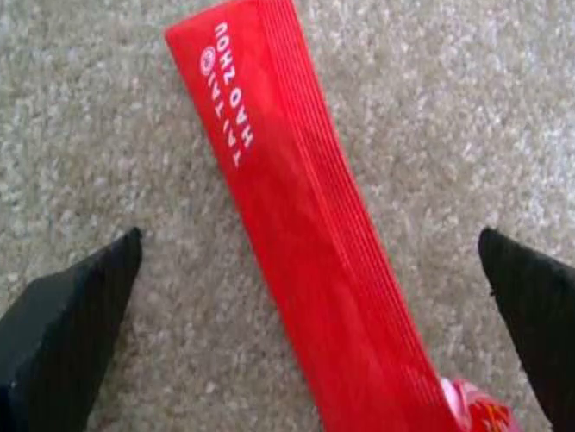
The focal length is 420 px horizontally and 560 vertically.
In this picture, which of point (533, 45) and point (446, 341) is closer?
point (446, 341)

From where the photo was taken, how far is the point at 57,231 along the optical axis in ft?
0.39

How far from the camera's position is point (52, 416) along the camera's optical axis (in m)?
0.08

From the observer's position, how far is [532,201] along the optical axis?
174 mm

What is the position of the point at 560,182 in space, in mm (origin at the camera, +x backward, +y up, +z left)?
(-182, 11, -118)

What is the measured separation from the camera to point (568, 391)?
0.09 m

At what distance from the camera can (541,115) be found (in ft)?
0.63

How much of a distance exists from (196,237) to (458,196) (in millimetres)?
101

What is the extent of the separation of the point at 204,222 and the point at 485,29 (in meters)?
0.15

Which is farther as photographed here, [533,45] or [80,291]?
[533,45]

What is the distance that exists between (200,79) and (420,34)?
105mm

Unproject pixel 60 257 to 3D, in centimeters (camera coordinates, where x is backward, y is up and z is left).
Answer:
(-11.7, -0.9, 6.5)

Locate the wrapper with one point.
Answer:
(295,197)

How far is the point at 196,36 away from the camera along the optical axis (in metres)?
0.13

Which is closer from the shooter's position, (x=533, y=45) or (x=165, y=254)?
(x=165, y=254)

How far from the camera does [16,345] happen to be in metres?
0.07

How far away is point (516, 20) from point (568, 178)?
0.215 feet

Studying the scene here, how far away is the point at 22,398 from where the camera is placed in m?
0.07
